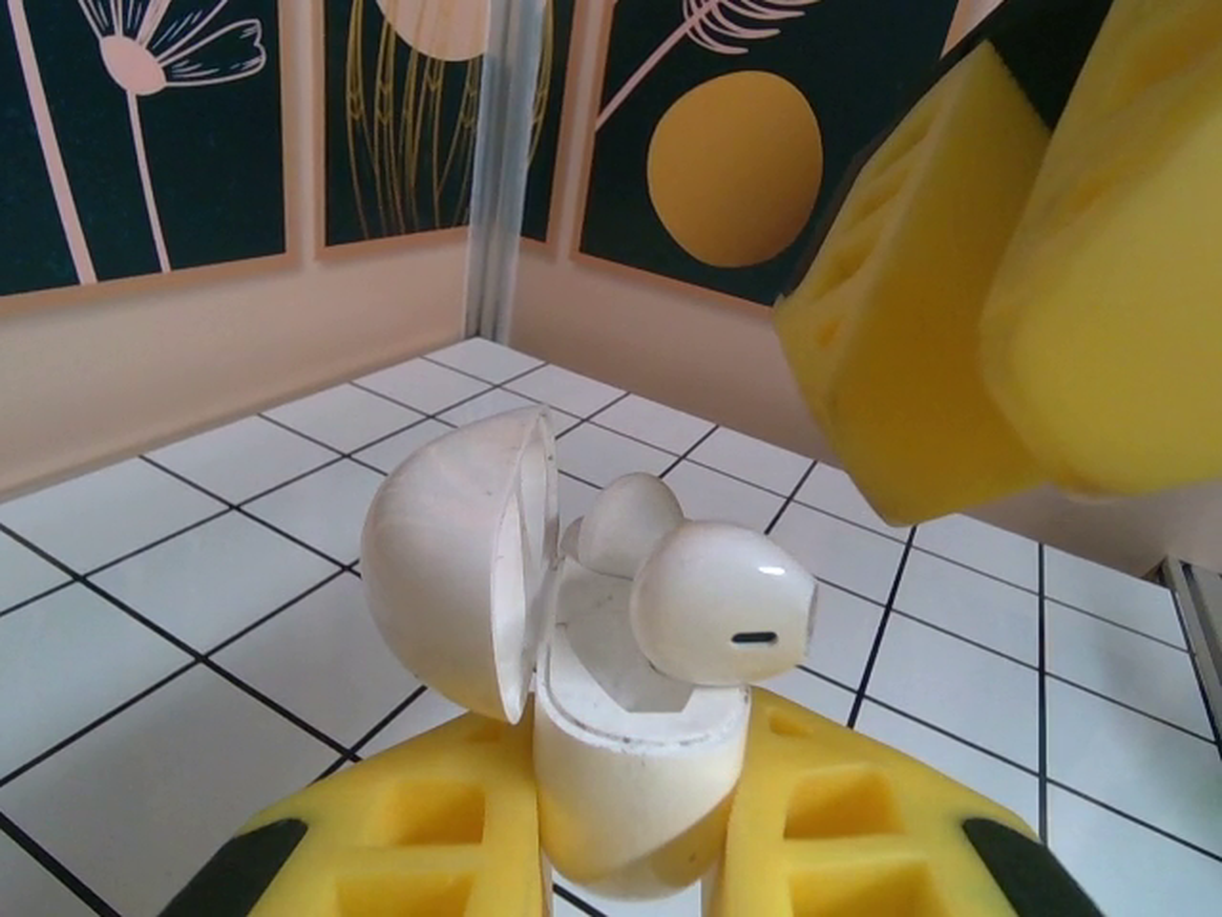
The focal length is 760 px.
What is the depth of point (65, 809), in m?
0.302
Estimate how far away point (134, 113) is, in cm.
49.3
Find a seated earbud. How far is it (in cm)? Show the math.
Location: (722, 602)
Edge pixels: (633, 596), (811, 614)
Size in pixels = sqrt((811 - 633)^2 + (614 - 596)^2) = 179 px
True size: about 1.5 cm
Distance = focal length * true size / size in pixels = 760 * 1.5 / 179 = 6.4 cm
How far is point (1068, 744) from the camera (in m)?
0.430
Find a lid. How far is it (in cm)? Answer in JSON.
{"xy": [461, 524], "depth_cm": 6.7}
